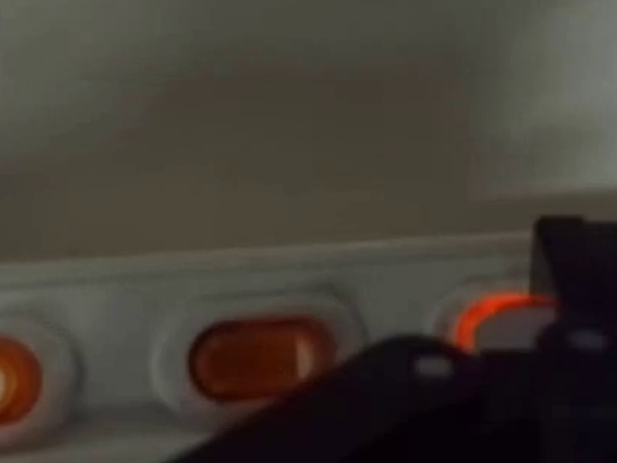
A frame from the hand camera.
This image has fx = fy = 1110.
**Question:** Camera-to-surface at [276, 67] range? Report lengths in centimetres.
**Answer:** 21cm

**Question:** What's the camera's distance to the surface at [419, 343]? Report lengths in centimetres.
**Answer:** 12cm

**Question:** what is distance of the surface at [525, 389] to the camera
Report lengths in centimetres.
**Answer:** 13cm

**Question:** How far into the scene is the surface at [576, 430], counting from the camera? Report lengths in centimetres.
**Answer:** 10cm

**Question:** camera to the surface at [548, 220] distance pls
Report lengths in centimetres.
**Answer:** 17cm

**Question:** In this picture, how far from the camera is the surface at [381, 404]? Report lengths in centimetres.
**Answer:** 11cm

